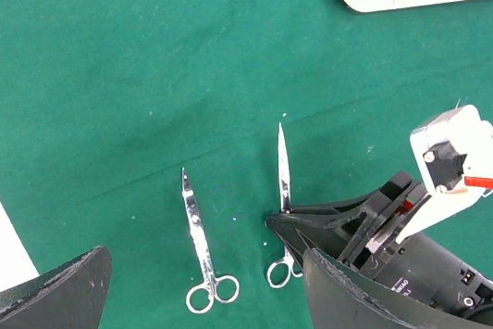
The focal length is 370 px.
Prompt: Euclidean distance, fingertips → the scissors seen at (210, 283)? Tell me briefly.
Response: 198 mm in a straight line.

